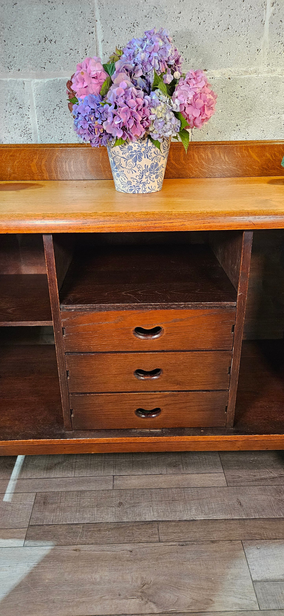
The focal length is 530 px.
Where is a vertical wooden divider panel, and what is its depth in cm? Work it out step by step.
Position in the image: (56, 281)
Endpoints: (50, 233), (67, 429)
Size in pixels = √((67 - 50)² + (429 - 233)²) = 197 px
Actual size ≈ 52.0 cm
Distance = focal length × actual size / size in pixels = 530 × 52.0 / 197 = 139.9 cm
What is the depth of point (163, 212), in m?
1.316
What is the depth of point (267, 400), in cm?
168.6
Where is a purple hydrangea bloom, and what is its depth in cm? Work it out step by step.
Position in the image: (149, 58)
Endpoints: (114, 76), (173, 45)
Size in pixels = √((173 - 114)² + (76 - 45)²) = 67 px
Actual size ≈ 16.5 cm
Distance = focal length × actual size / size in pixels = 530 × 16.5 / 67 = 130.5 cm
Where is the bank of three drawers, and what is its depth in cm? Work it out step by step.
Position in the image: (149, 367)
Endpoints: (66, 369), (230, 364)
Size in pixels = √((230 - 66)² + (369 - 364)²) = 164 px
Actual size ≈ 45.9 cm
Distance = focal length × actual size / size in pixels = 530 × 45.9 / 164 = 148.3 cm
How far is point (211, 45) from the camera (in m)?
1.655
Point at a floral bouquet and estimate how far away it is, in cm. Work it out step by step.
Position in the image: (139, 99)
Endpoints: (71, 110), (210, 87)
Size in pixels = √((210 - 71)² + (110 - 87)²) = 141 px
Actual size ≈ 35.4 cm
Distance = focal length × actual size / size in pixels = 530 × 35.4 / 141 = 133.1 cm
